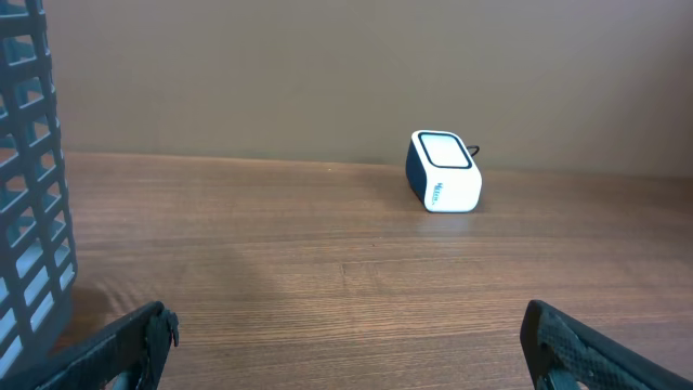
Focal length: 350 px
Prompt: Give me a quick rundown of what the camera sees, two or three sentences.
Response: A small white and dark blue box-shaped item with rounded edges sits toward the back of a brown wood-grain surface, with a plain wall behind it. Part of a blue-grey lattice-sided object stands at the left edge. Two dark gripper fingers poke in from the bottom left and bottom right.

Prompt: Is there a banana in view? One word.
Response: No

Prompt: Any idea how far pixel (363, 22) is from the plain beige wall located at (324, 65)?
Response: I'd say 9.0 centimeters.

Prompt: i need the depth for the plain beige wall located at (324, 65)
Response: 57.3 centimeters.

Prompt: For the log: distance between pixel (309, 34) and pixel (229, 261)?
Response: Straight line: 37.1 centimeters.

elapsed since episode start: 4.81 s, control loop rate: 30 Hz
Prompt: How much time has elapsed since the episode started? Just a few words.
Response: 4.81 s

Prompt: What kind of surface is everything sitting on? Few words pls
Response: Brown wood-grain tabletop

